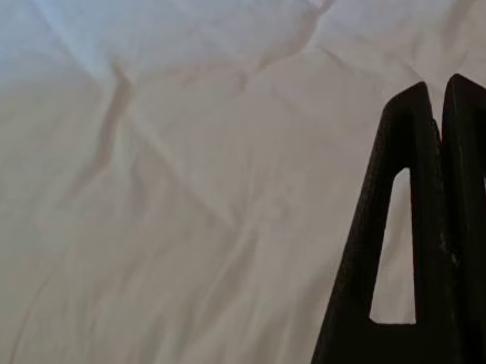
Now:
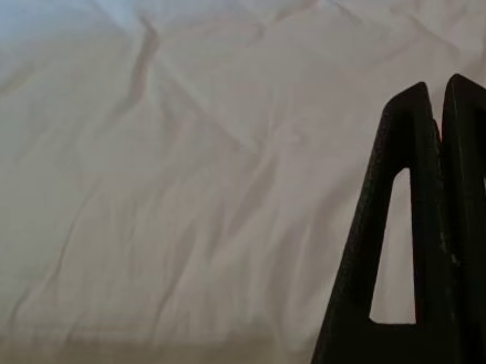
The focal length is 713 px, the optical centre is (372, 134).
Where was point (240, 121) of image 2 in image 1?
[217, 190]
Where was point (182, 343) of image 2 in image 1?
out of view
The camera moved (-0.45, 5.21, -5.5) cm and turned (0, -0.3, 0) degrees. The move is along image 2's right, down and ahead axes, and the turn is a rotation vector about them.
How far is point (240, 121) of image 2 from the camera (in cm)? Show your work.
Match in image 1: (217, 190)
Lens distortion: small
Without the rotation = (217, 190) rotated by (0, 0.3, 0) degrees = (221, 190)
Disparity in y = 190 - 121 = 69 px
Pixels from centre = 190 - 134 = 56 px
Depth = (focal length * move down - pixels from centre * move ahead) / disparity = (713 * 5.21 - 56 * (-5.5)) / 69 = (3714.73 - (-308)) / 69 = 4022.73 / 69 = 58.3 cm
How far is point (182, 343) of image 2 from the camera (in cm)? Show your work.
Match in image 1: out of view, so can't triangulate
Estimated depth ~ 47.9 cm
